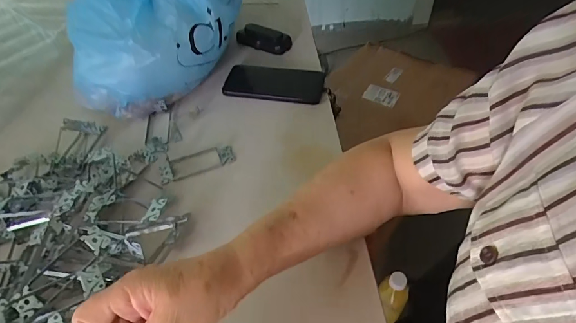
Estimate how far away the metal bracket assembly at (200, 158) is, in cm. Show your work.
Opposite edges: (159, 172), (233, 150)
Physical span ≈ 11.1 cm
Span in the image = √((233 − 159)² + (172 − 150)²) = 77 px
Focal length ≈ 360 px
Distance from the camera = focal length × physical span ÷ span in the image = 360 × 11.1 ÷ 77 = 51.9 cm
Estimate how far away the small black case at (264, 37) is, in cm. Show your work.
Opposite edges: (237, 31), (291, 47)
Physical span ≈ 10.9 cm
Span in the image = √((291 − 237)² + (47 − 31)²) = 56 px
Distance from the camera = focal length × physical span ÷ span in the image = 360 × 10.9 ÷ 56 = 70.1 cm
